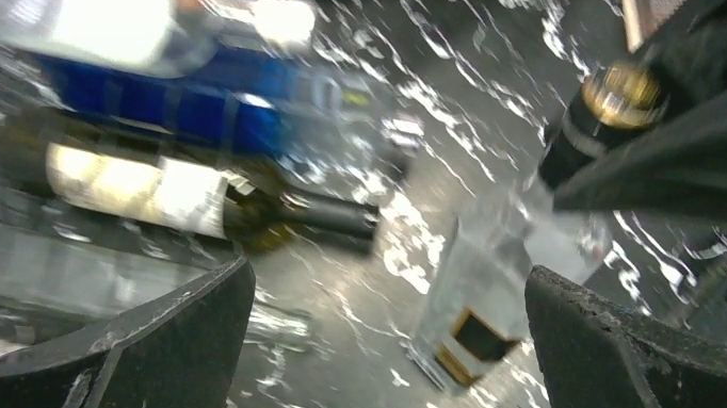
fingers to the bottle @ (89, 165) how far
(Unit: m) 0.286
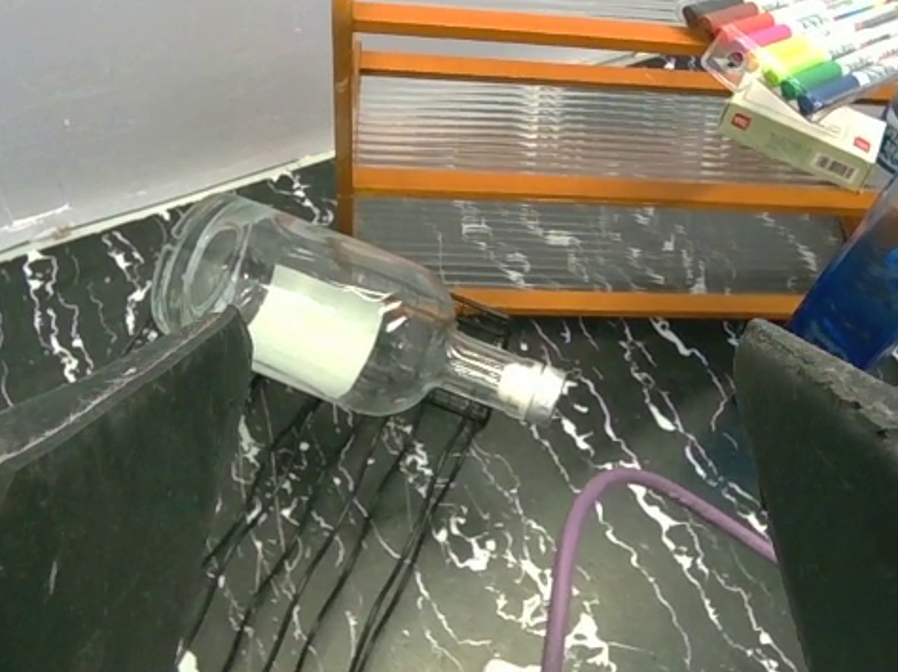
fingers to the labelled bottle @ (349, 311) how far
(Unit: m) 0.322
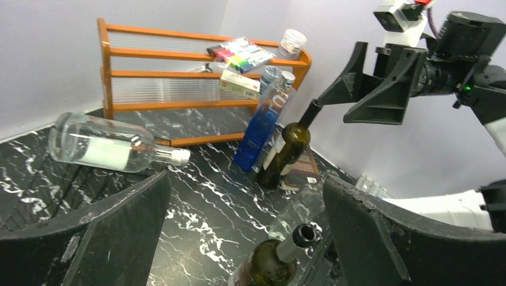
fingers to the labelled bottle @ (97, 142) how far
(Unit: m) 0.419
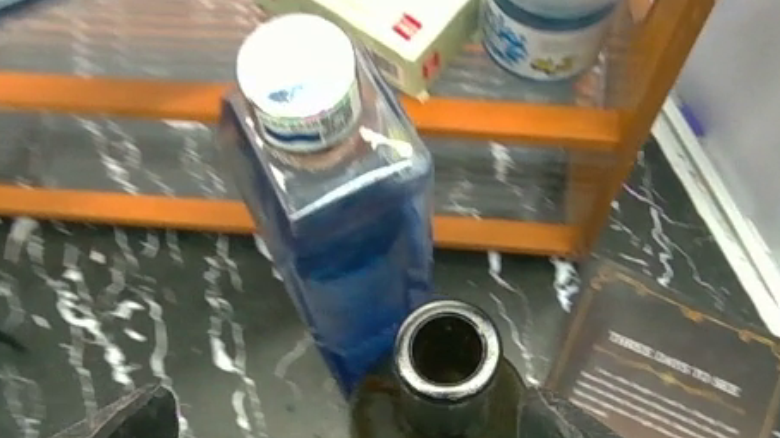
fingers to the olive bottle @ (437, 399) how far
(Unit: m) 0.054
